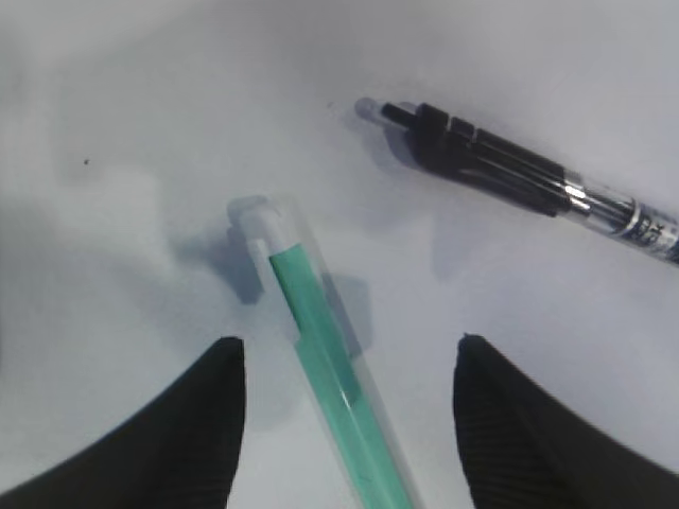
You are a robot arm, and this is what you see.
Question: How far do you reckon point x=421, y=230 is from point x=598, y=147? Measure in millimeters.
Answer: Somewhere around 56 mm.

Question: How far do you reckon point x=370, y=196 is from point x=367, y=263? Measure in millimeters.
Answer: Somewhere around 19 mm.

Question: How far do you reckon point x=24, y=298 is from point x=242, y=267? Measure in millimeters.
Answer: Somewhere around 58 mm.

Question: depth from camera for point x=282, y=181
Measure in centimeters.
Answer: The depth is 14.3 cm.

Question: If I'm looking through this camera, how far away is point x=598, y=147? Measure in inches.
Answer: Somewhere near 5.9 in.

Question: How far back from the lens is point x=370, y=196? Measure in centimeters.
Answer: Depth: 14.6 cm.

